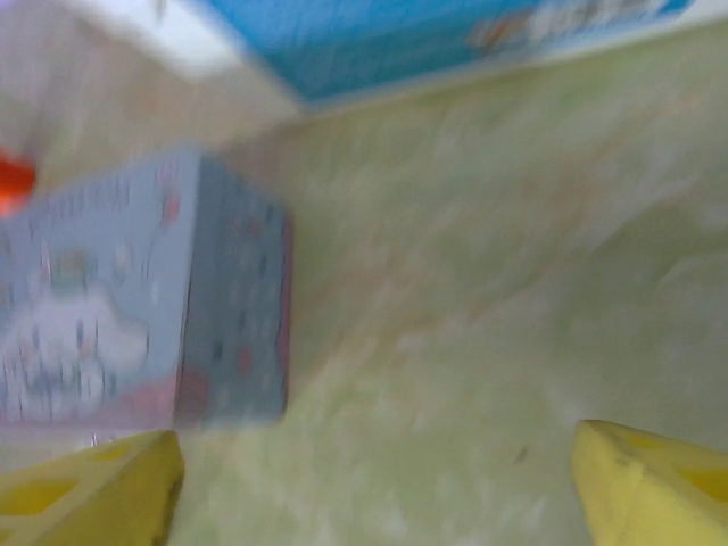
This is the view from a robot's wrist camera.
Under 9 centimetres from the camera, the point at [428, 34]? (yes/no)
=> no
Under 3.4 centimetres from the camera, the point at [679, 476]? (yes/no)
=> no
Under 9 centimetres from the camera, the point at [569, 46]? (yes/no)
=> no
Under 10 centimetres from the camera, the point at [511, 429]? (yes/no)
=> no
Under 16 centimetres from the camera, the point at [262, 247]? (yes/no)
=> no
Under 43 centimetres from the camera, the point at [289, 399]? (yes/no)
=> yes
